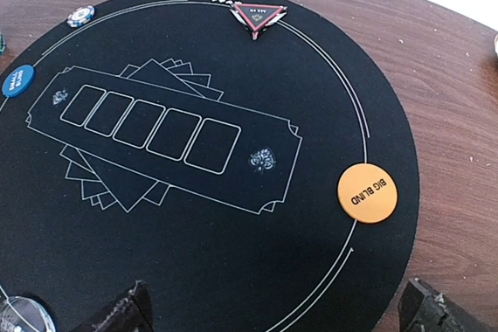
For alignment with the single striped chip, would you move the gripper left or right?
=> left
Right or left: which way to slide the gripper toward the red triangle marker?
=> left
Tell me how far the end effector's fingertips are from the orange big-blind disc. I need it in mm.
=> 145
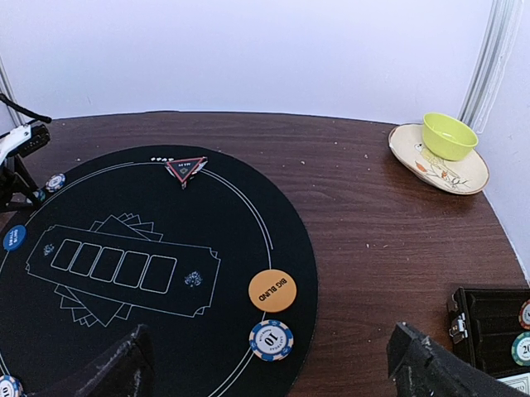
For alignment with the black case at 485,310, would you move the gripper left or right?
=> right
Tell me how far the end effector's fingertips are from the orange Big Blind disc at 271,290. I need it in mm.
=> 188
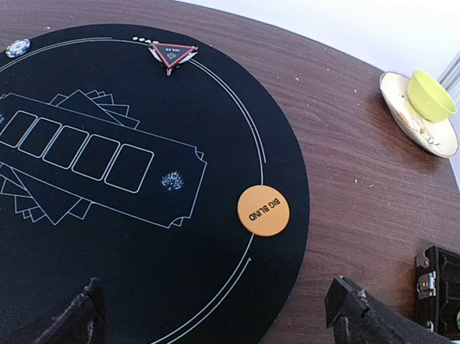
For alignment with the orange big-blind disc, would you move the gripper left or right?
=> right
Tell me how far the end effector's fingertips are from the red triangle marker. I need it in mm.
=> 303
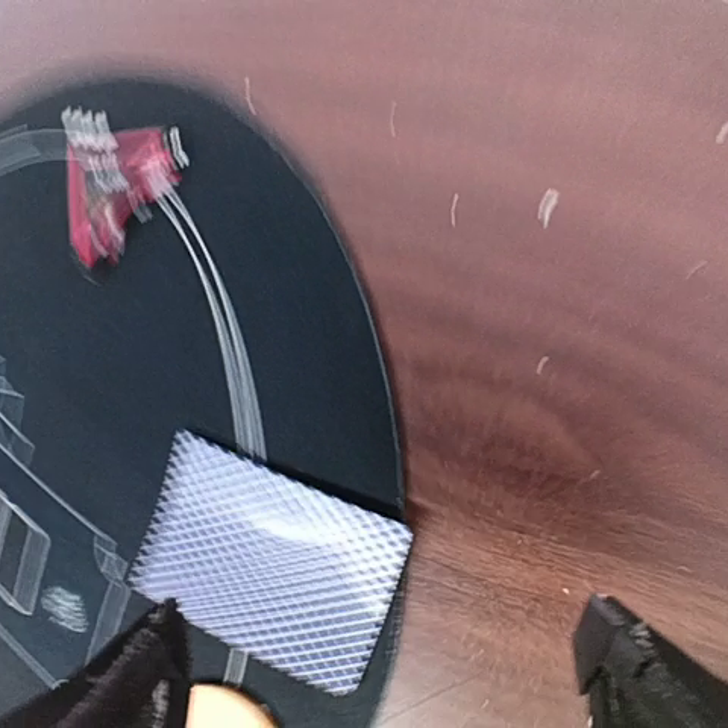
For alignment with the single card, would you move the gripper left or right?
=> left
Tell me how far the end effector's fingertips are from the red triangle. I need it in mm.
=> 214
